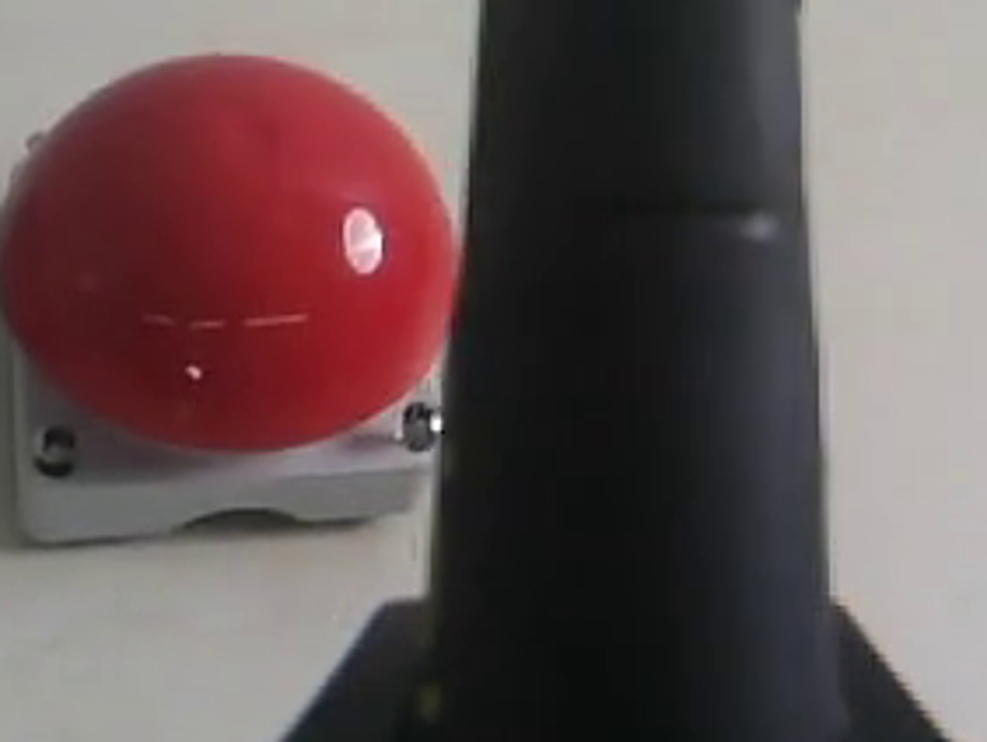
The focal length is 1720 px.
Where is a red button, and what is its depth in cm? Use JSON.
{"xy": [229, 250], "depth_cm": 31.8}
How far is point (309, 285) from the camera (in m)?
0.323
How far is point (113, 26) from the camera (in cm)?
43.1
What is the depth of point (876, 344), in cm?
44.4
